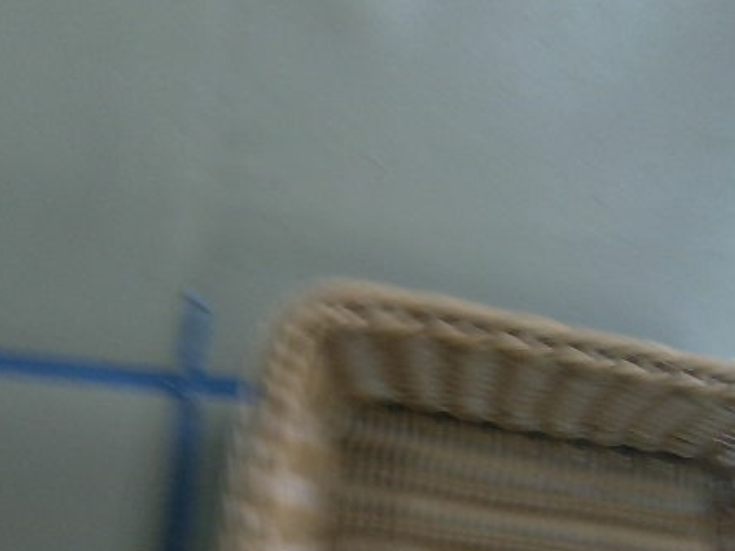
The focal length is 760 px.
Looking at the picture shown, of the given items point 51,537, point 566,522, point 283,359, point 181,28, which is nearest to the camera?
point 283,359

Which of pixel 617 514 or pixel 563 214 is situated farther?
pixel 563 214

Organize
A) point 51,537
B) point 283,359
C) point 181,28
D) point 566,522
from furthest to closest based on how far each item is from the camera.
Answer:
point 181,28 > point 566,522 > point 51,537 > point 283,359

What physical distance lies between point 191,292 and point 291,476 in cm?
10.3

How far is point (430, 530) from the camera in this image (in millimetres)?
322

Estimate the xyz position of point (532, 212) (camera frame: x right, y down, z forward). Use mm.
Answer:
(80, -31, 376)

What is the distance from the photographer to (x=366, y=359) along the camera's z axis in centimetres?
29.8

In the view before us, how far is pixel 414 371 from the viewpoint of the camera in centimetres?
30.5

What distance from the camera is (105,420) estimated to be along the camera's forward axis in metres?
0.312

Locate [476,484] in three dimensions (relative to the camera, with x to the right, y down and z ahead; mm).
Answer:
(48, 92, 330)

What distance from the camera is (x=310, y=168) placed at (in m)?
0.364

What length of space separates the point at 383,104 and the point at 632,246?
14.1 cm

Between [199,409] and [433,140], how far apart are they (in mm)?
171

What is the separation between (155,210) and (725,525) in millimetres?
293

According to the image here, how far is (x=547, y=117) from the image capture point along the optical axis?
1.280 feet

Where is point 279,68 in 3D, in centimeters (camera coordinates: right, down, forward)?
(-4.2, -10.0, 37.5)

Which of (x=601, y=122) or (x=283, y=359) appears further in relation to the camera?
(x=601, y=122)

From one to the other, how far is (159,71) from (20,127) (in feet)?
0.224

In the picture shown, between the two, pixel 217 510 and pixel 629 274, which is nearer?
pixel 217 510

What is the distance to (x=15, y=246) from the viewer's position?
33.2 centimetres

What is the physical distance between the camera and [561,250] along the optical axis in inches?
14.70

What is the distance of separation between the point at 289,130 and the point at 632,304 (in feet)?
0.608

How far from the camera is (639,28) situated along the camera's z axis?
0.411 metres
